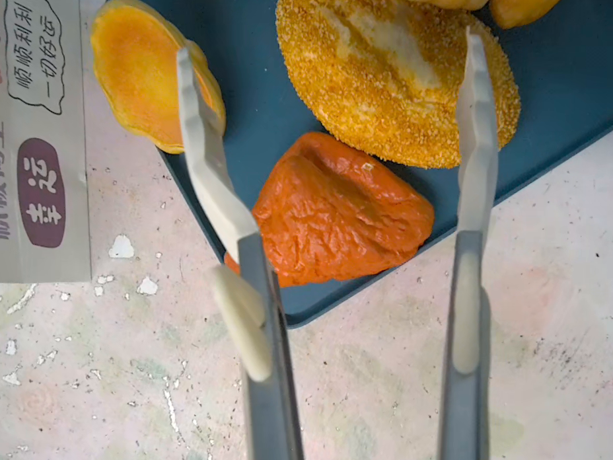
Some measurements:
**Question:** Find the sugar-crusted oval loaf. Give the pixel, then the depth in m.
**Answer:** <378, 71>, 0.271 metres

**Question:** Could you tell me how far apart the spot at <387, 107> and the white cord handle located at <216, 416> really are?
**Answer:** White cord handle not visible.

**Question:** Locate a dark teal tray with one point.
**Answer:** <612, 71>

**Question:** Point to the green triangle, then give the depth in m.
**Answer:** Green triangle not visible.

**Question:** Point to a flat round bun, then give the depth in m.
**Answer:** <137, 71>, 0.321 metres

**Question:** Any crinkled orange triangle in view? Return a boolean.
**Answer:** True

